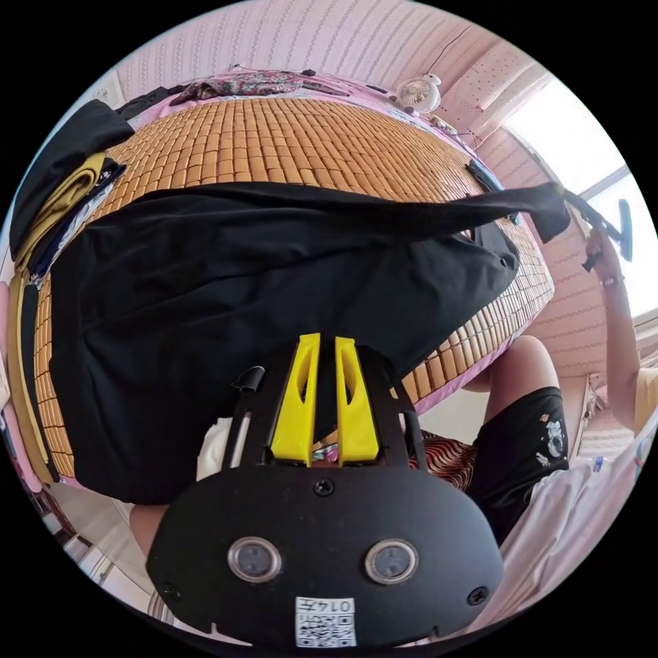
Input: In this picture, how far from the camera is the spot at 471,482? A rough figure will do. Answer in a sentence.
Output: From where the picture was taken, the spot at 471,482 is about 24 cm away.
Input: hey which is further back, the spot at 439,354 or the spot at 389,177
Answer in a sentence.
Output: For the spot at 439,354 versus the spot at 389,177, the deeper object is the spot at 389,177.
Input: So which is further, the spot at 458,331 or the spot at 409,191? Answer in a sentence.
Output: Of the spot at 458,331 and the spot at 409,191, the one farther from the camera is the spot at 409,191.
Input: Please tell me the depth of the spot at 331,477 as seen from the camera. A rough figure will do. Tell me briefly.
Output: The spot at 331,477 sits 5 cm from the camera.
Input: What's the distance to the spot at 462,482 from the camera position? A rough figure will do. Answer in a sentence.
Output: The estimated depth of the spot at 462,482 from the camera is 24 cm.
